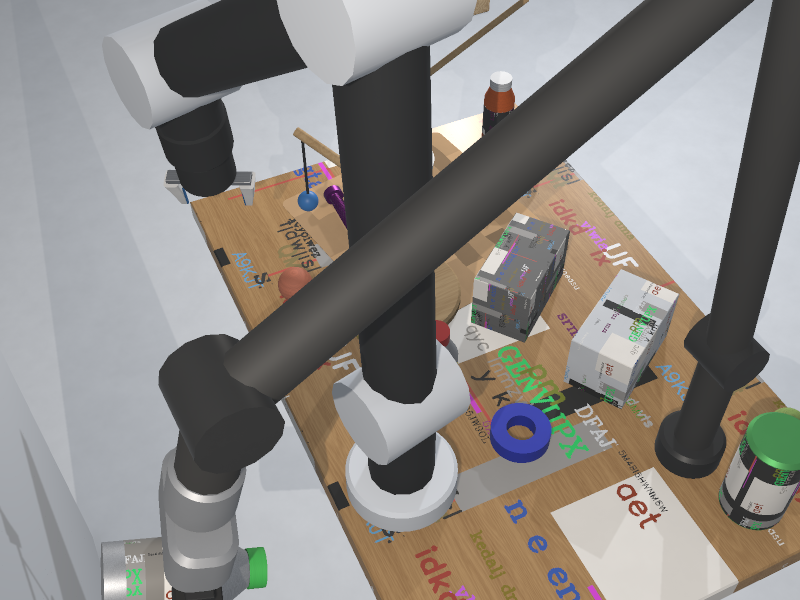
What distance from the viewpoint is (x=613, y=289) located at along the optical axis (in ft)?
3.685

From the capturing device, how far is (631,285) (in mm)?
1127

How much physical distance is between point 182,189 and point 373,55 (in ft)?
1.713

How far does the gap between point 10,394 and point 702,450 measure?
0.889 metres

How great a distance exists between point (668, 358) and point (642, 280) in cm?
10.0

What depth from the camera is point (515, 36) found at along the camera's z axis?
112.05 inches

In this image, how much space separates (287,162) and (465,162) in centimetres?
198.1

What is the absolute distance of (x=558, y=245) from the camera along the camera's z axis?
116.6 cm

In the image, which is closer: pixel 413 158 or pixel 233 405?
pixel 233 405

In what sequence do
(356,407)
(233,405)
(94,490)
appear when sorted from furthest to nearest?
1. (94,490)
2. (356,407)
3. (233,405)

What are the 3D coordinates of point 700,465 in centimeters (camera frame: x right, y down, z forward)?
(31.2, 17.2, 102.1)

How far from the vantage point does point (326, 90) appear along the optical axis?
2680mm

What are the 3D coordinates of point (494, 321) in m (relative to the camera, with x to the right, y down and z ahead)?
(0.112, 0.025, 1.167)

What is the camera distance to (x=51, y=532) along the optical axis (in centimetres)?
123.7

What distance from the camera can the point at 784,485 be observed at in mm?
934

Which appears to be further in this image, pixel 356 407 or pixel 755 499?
pixel 755 499

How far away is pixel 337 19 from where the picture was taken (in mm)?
586
